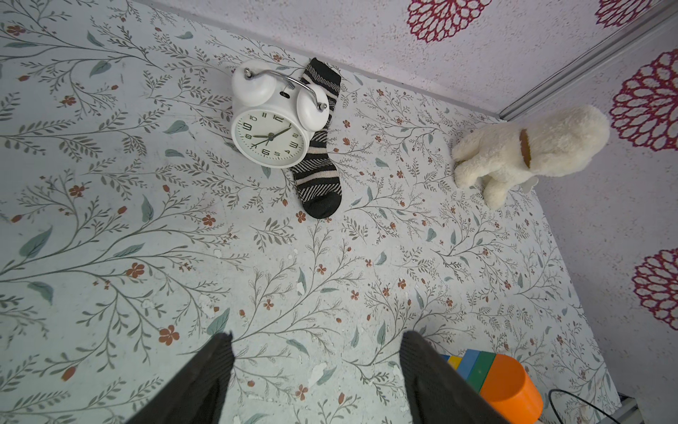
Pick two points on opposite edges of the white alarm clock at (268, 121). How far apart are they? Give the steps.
Actual size ≈ 12.2 cm
Opposite edges: (252, 160), (289, 76)
Size in pixels = √((289 − 252)² + (160 − 76)²) = 92 px
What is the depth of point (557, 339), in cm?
50.4
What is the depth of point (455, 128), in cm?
60.6
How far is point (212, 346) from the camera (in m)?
0.083
